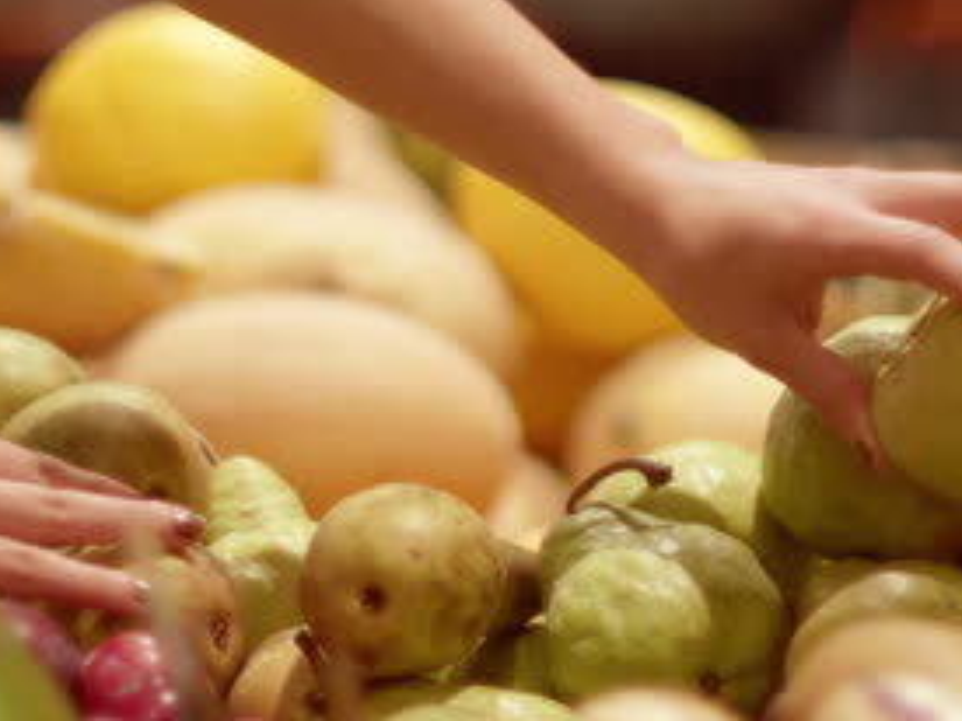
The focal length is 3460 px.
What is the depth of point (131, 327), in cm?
153.2
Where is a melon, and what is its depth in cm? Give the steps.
Pixel: (330, 393)
Opposite edges: (127, 341), (519, 442)
Size in the image = sqrt((519 - 127)^2 + (442 - 341)^2) = 405 px
Physical size ≈ 16.9 cm
Distance = focal length * physical size / size in the image = 3460 * 16.9 / 405 = 144.4 cm
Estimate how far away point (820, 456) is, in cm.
107.2
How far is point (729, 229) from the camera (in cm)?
103.3
